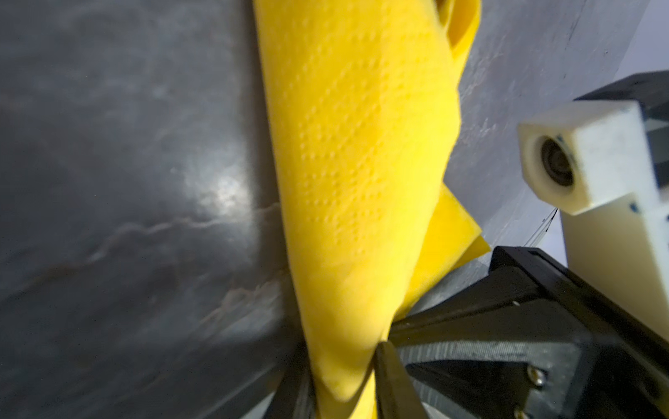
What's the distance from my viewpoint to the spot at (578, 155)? 8.7 centimeters.
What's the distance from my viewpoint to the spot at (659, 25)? 37.1 centimeters.
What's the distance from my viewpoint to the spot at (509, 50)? 11.6 centimeters.
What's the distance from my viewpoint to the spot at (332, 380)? 8.1 centimeters.
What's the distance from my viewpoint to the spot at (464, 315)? 12.2 centimeters.
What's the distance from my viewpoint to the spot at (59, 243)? 4.1 centimeters.
